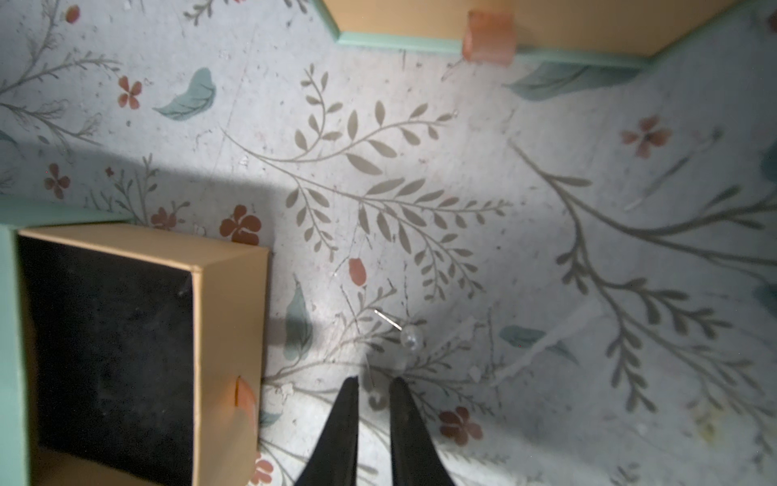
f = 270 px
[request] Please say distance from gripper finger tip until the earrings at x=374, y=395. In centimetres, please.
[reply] 0.8
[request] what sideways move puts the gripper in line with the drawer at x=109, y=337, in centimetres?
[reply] 9.7 left
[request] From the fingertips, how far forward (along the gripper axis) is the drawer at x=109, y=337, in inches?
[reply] 0.4
